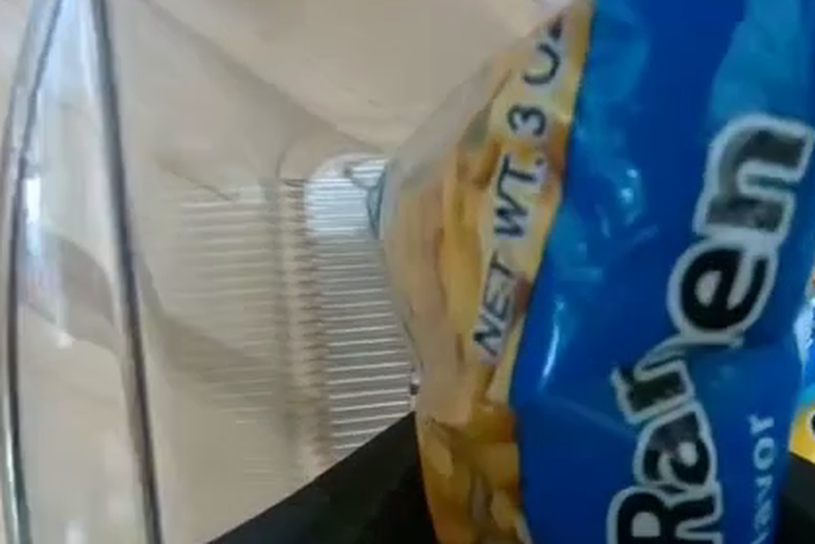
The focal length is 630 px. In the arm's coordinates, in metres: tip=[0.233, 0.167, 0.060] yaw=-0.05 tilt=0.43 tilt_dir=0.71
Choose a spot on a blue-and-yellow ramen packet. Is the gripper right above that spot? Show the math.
Blue-and-yellow ramen packet: pixel (603, 201)
Spot straight below the gripper: (451, 368)
Offset right in the image ≈ -0.018 m (as if seen from straight overhead; perspective puts the point's pixel right of the landing spot)
Offset up in the image ≈ 0.032 m
Image right, in the arm's axes = (cos(yaw), sin(yaw)) = (cos(-0.05), sin(-0.05)) = (0.999, -0.050)
Image up, in the arm's axes = (-sin(yaw), cos(yaw)) = (0.050, 0.999)
Move = offset right · image right + offset up · image up = -0.018 · (0.999, -0.050) + 0.032 · (0.050, 0.999) = (-0.016, 0.033) m
Goal = tip + move = (0.233, 0.167) + (-0.016, 0.033) = (0.217, 0.200) m
Distance to move = √((-0.016)² + 0.033²) = 0.037 m
Lined up (within 0.02 m)? 0.037 ≥ 0.02, so no
